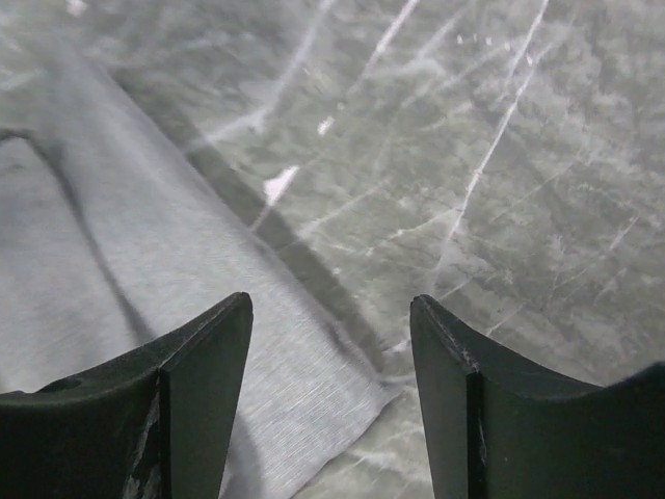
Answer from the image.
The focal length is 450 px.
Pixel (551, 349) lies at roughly 7.4 in from the camera.
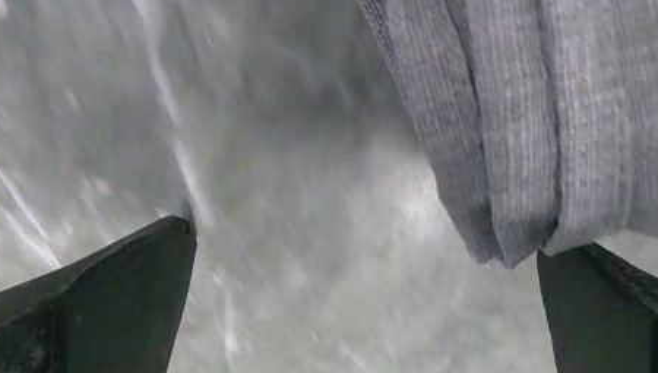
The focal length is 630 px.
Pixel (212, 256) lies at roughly 6.4 in from the camera.
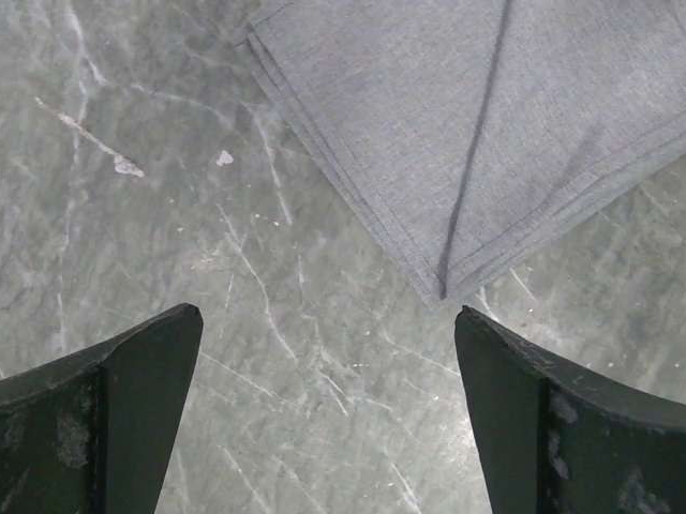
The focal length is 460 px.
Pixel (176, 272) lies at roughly 14.0 in from the camera.
